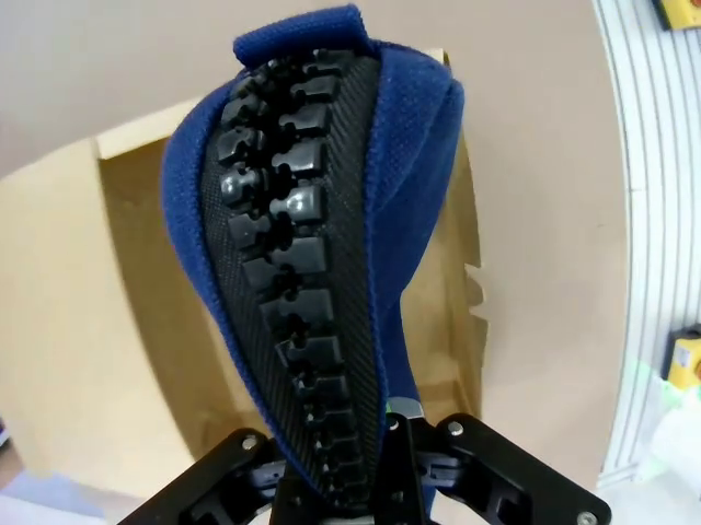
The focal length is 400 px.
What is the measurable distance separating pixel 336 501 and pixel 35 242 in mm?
226

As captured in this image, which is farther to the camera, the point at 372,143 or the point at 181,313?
the point at 181,313

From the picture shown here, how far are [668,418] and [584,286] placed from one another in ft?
1.394

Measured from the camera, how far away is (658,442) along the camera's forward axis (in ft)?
1.505

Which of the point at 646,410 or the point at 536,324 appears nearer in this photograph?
the point at 536,324

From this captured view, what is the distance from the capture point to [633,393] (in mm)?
460

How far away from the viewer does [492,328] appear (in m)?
0.282

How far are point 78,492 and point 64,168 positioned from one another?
1.397 ft

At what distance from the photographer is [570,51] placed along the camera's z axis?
0.225 metres

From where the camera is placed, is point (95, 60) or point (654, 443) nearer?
point (95, 60)

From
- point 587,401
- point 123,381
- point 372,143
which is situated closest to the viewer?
point 372,143

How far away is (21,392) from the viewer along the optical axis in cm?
22.6

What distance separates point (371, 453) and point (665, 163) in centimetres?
50.9

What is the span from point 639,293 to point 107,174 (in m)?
0.559

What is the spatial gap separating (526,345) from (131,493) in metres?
0.325

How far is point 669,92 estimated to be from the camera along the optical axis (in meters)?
0.341

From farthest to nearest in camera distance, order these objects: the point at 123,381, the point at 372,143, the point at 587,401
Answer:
the point at 587,401 → the point at 123,381 → the point at 372,143

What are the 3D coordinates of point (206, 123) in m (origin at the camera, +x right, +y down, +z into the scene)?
(-0.031, -0.031, 0.077)

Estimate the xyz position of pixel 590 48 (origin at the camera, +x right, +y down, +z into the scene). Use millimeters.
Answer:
(177, -163, 223)

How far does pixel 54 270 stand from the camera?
18.9 centimetres

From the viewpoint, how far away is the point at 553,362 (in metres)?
0.291

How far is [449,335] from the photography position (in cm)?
28.4

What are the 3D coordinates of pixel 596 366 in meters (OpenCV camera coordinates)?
(0.213, 0.086, 0.293)
